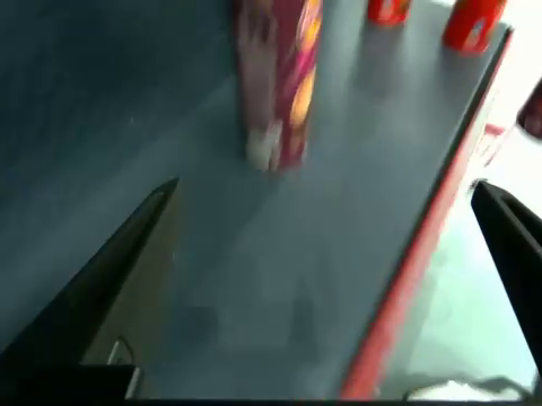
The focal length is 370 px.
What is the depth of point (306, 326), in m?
0.30
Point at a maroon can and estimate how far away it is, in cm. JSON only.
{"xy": [278, 24], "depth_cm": 26.2}
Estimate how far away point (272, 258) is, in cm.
33.4
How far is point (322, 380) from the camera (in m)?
0.28
